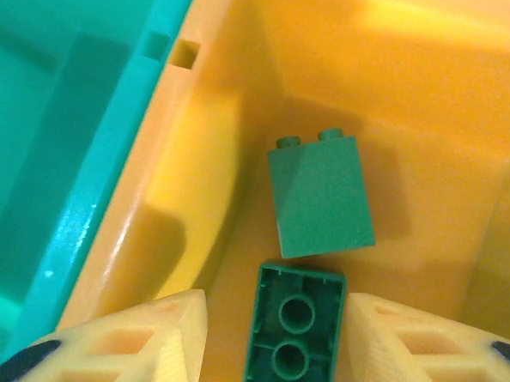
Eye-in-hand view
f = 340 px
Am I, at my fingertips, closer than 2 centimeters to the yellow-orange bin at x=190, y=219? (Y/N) N.
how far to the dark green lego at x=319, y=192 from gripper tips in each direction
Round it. 1 centimeter to the right, 2 centimeters up and 3 centimeters forward.
